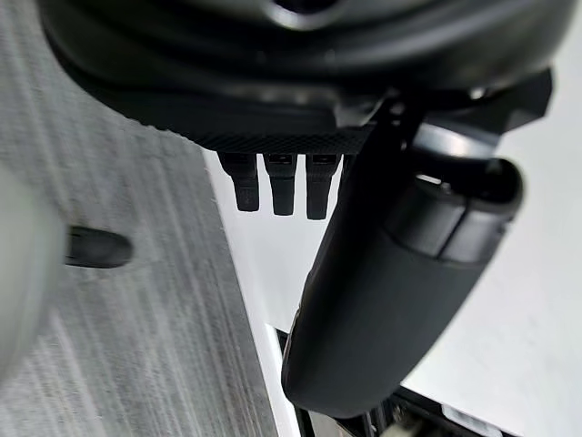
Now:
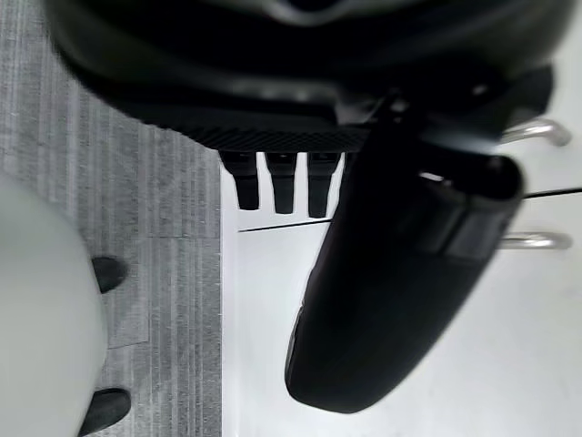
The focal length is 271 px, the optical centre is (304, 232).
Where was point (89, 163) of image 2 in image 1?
[46, 85]
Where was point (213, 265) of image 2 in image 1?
[204, 181]
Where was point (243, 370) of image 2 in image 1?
[259, 263]
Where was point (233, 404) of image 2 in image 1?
[257, 300]
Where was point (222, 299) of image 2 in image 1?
[222, 214]
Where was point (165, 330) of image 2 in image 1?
[174, 247]
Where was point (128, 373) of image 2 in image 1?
[151, 291]
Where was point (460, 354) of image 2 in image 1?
hidden
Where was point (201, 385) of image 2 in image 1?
[223, 294]
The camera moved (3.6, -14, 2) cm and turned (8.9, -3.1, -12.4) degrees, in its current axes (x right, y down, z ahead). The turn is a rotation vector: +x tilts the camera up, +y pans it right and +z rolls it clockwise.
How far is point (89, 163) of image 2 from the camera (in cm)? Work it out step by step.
In image 1: (46, 85)
Lens distortion: too large to triangulate
Estimated depth ≈ 51.4 cm
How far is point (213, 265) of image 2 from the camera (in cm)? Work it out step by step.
In image 1: (204, 181)
Lens distortion: small
Without the rotation = (204, 181) rotated by (-8.9, 3.1, 12.4) degrees = (230, 206)
Parallax in y = 206 - 265 = -59 px
Pixels from centre = 206 - 232 = -26 px
Depth = (focal length * move down - pixels from centre * move ahead) / parallax = (271 * (-14) - (-26) * 2) / (-59) = (-3794 - (-52)) / (-59) = -3742 / (-59) = 63.4 cm
